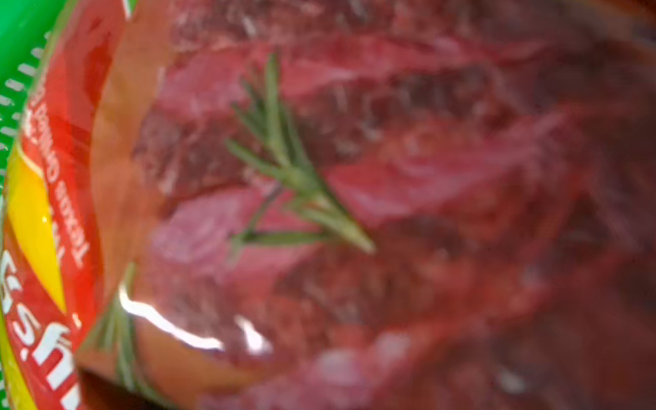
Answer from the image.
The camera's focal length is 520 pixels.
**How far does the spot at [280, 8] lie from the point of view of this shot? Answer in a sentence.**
From the lens, the spot at [280, 8] is about 2.6 in away.

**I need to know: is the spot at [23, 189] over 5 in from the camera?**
No

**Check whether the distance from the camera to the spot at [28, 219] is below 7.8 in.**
Yes

